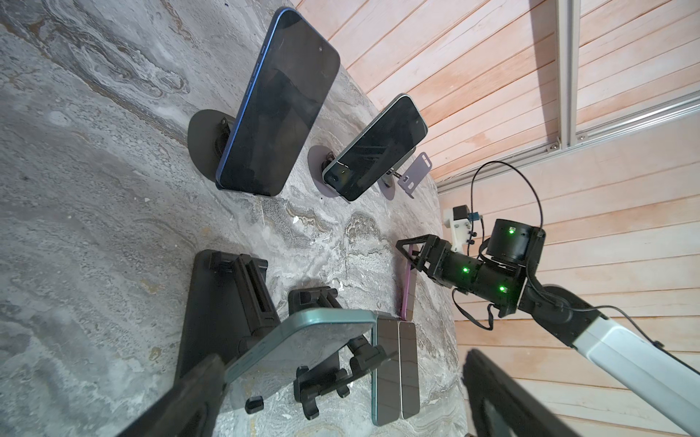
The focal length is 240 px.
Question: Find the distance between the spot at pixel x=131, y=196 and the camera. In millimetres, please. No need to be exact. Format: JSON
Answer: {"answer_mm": 192}

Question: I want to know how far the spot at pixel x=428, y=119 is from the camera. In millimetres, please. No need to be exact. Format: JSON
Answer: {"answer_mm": 651}

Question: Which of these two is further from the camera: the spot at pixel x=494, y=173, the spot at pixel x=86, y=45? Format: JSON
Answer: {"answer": "spot at pixel x=494, y=173"}

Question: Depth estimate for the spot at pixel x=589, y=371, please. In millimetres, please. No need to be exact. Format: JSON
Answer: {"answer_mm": 563}

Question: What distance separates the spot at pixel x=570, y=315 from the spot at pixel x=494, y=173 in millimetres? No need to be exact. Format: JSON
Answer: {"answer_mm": 566}

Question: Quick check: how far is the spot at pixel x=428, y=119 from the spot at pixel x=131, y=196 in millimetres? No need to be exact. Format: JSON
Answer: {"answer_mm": 648}

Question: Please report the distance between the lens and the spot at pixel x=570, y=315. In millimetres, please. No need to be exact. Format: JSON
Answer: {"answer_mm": 327}

